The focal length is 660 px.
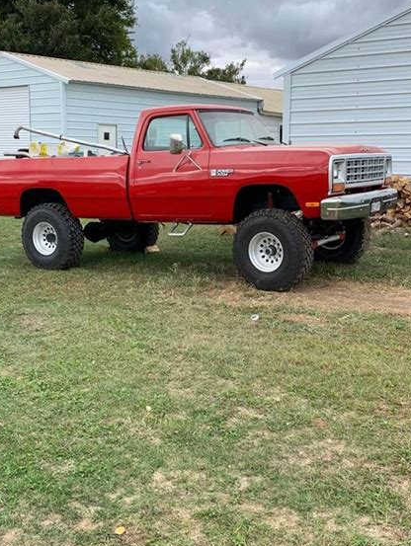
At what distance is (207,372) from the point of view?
4.78 metres

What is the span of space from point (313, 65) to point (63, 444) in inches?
467

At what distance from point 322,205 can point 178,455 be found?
3768mm

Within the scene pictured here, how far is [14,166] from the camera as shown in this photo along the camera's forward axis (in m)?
8.86

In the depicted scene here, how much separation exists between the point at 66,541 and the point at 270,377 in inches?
83.4

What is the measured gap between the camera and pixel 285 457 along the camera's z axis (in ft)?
11.5

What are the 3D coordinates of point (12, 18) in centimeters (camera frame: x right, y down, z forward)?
(-941, -1242, 3212)

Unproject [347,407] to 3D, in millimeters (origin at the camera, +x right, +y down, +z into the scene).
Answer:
(887, 841, 4107)

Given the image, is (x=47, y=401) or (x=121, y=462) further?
(x=47, y=401)

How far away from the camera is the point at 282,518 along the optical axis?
2.97 meters

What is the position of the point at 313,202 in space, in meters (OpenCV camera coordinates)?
(1.11, -0.72, 6.73)

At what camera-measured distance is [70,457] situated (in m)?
3.55

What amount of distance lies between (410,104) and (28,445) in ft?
36.6

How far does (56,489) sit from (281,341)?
267 cm

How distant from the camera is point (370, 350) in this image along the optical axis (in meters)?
5.19

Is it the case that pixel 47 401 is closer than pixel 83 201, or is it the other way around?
pixel 47 401

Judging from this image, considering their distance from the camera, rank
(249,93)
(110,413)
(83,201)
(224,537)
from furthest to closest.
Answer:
(249,93)
(83,201)
(110,413)
(224,537)

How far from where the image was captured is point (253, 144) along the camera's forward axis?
306 inches

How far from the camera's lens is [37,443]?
12.2 feet

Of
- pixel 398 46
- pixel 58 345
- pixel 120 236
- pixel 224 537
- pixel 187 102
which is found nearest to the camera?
pixel 224 537

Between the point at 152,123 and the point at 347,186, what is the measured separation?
255 cm

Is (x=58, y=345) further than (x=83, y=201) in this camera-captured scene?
No

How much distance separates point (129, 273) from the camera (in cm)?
854
